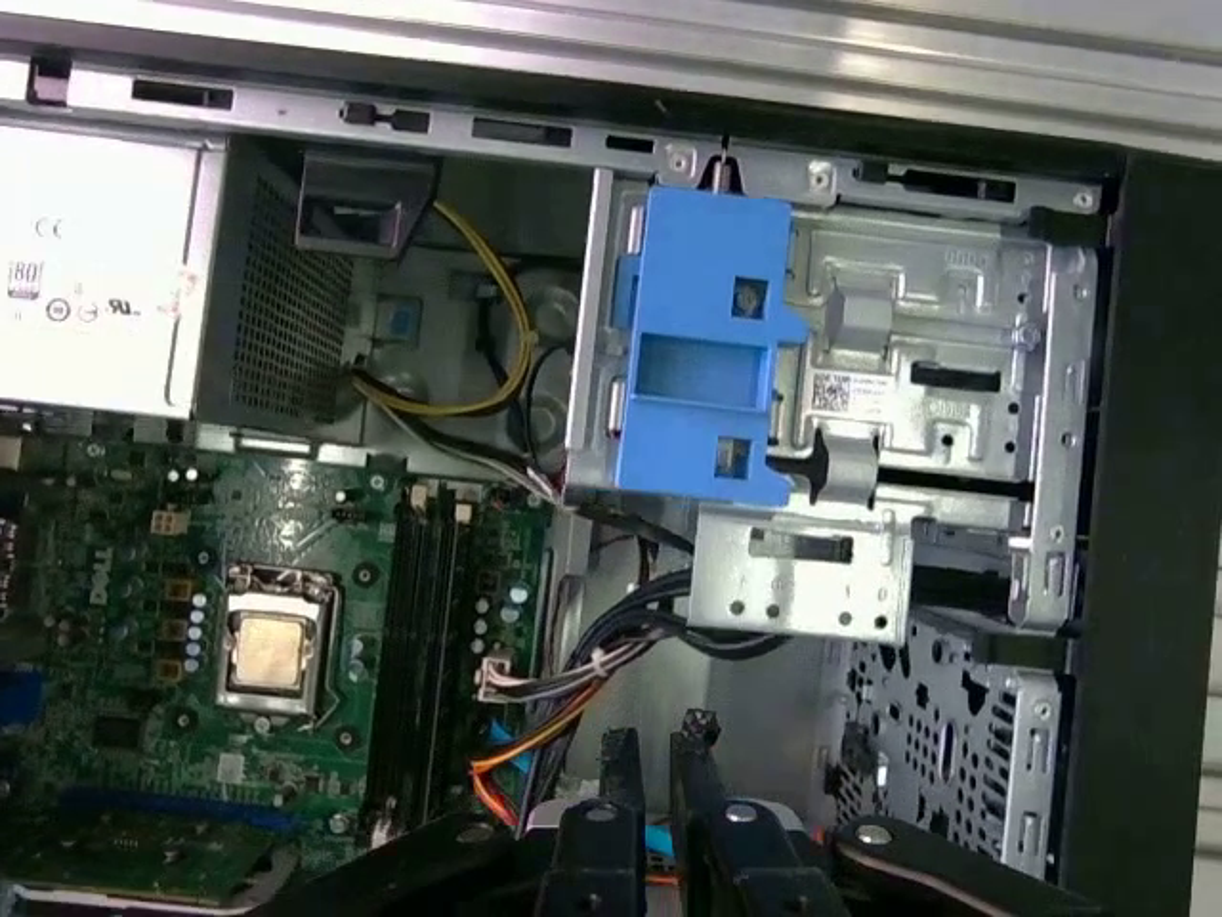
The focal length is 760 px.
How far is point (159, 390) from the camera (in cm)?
20.7
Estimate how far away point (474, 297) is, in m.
0.362
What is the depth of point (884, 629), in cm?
20.6
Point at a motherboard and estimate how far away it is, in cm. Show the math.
Location: (270, 629)
Edge pixels: (26, 660), (471, 700)
Span in the image = √((471 - 26)² + (700 - 660)²) = 447 px
Actual span ≈ 20.5 cm
Depth = focal length · actual span / span in the image = 760 · 20.5 / 447 = 34.9 cm
